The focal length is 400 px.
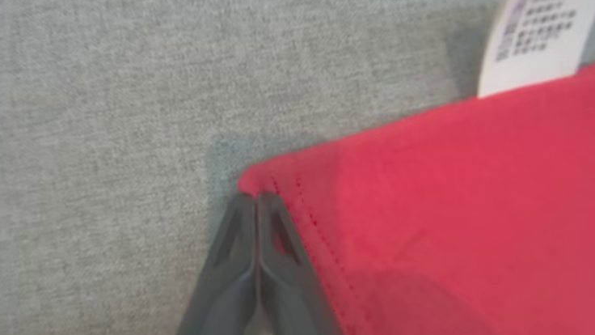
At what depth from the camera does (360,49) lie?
10.9 centimetres

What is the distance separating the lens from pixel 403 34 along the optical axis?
11.1 centimetres

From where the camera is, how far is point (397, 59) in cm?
11.0

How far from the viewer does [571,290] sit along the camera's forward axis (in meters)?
0.105

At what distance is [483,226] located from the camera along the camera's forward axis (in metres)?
0.105

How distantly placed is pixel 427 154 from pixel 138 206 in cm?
7.6

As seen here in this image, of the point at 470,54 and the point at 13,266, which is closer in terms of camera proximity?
the point at 13,266

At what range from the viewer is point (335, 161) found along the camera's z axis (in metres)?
0.103

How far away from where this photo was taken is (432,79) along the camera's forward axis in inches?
4.37

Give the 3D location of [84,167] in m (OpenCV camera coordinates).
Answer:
(-0.055, 0.000, 0.097)

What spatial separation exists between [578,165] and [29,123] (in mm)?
145

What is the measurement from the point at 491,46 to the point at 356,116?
0.120ft

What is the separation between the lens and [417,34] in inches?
4.41

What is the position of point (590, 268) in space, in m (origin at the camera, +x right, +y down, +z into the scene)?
(0.076, 0.026, 0.106)

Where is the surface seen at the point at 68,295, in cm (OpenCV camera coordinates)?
(-5.7, 3.2, 9.3)

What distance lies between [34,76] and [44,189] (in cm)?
3.0

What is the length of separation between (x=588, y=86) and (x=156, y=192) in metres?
0.119

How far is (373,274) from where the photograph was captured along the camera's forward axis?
10.0 centimetres

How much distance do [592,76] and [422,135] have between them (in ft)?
0.168
